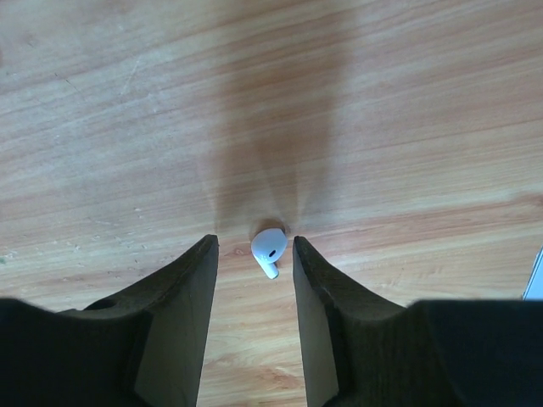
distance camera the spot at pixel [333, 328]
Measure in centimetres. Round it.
approximately 6 cm
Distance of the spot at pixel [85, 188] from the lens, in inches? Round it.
approximately 6 in
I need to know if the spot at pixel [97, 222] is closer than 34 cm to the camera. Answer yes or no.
yes
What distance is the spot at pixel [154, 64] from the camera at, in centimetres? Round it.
approximately 11 cm
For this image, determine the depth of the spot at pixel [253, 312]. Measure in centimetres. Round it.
approximately 20 cm
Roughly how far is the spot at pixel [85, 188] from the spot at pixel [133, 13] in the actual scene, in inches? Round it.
approximately 3 in
